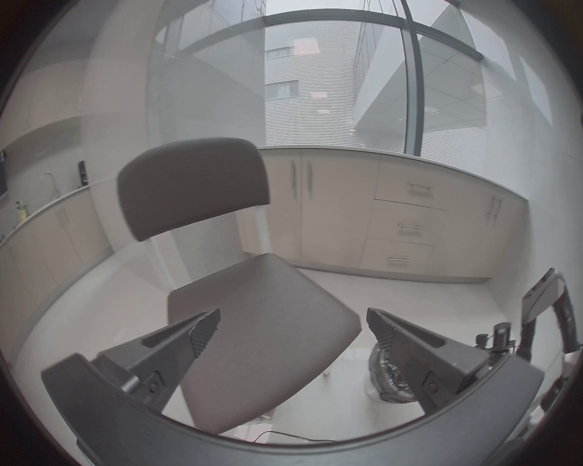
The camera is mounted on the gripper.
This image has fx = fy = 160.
The surface at (164, 118) and the surface at (293, 234) are 841 mm apart.
The surface at (302, 236) and the surface at (257, 280) are 548 mm apart.
The surface at (245, 356) and the surface at (396, 295) are 981 mm apart.
Checking the surface at (302, 236) against the surface at (257, 280), the one with less depth is the surface at (257, 280).
